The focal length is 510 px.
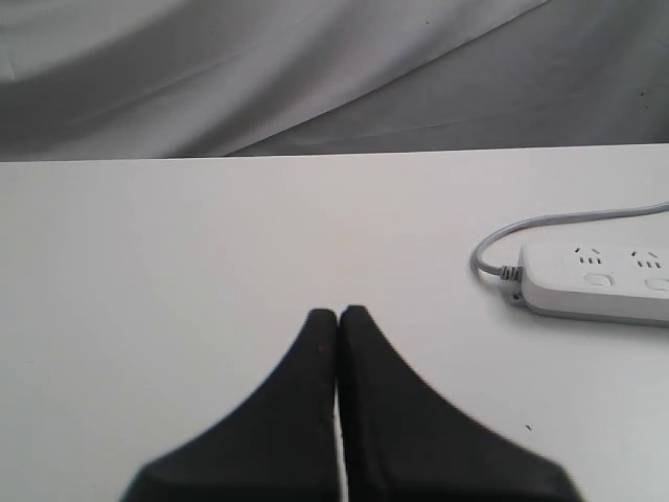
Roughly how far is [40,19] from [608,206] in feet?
3.24

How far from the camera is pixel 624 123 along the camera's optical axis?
1.23 m

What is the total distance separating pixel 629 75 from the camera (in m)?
1.17

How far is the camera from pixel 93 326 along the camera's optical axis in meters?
0.41

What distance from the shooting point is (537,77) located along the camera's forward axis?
3.768 ft

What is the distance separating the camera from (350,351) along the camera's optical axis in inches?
3.70

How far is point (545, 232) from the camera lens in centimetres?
49.3

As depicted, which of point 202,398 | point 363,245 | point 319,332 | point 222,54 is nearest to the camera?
point 319,332

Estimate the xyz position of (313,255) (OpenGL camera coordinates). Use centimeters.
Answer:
(-1.8, -2.6, -48.0)

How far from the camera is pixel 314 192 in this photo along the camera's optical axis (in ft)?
1.93

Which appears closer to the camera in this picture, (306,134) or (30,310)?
(30,310)

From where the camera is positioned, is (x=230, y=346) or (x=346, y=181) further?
(x=346, y=181)

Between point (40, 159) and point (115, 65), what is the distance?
0.892ft

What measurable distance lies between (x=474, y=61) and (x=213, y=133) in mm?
580

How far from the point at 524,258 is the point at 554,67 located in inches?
35.28

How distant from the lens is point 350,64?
3.543 feet

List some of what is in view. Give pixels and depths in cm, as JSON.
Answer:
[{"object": "power strip", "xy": [600, 282], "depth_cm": 37.6}]

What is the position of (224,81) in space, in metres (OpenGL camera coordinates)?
(-0.223, 0.301, -1.060)
